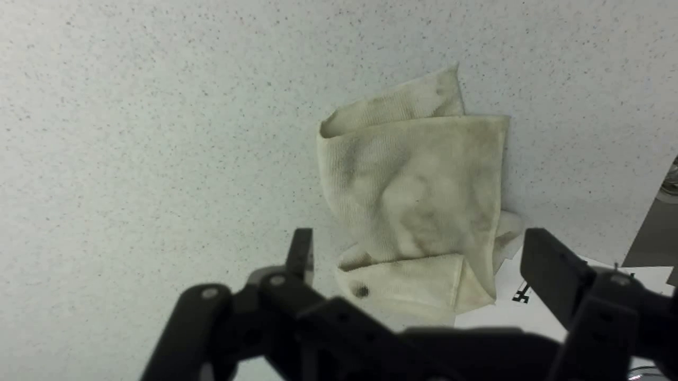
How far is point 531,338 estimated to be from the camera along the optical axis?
9.3 cm

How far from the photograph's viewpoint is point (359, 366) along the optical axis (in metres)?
0.079

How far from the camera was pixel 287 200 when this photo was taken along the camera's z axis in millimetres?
339

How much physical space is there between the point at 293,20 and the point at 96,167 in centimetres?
20.2

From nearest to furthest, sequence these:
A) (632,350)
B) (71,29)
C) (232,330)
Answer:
(632,350)
(232,330)
(71,29)

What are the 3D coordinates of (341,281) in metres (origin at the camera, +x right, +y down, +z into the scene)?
(0.002, 0.084, 0.365)

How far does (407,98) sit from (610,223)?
0.236m

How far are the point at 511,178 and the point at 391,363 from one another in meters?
0.302

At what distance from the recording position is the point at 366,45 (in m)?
0.285

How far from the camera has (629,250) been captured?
38.3 cm

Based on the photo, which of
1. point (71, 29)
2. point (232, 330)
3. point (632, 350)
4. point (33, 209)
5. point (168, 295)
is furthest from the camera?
point (168, 295)

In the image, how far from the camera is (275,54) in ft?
0.938

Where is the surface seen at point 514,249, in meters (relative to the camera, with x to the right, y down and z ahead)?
(0.169, 0.056, 0.375)

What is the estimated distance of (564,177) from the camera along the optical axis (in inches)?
13.39

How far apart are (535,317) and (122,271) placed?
0.418 m

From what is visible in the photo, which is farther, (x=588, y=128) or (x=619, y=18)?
(x=588, y=128)

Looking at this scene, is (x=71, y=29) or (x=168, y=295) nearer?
(x=71, y=29)

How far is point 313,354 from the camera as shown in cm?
9.4

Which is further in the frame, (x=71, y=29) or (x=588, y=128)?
(x=588, y=128)

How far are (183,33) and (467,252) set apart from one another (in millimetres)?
286

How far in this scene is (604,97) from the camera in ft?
1.010

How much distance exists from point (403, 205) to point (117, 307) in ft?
0.995

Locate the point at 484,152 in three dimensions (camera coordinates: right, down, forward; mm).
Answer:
(118, -32, 314)
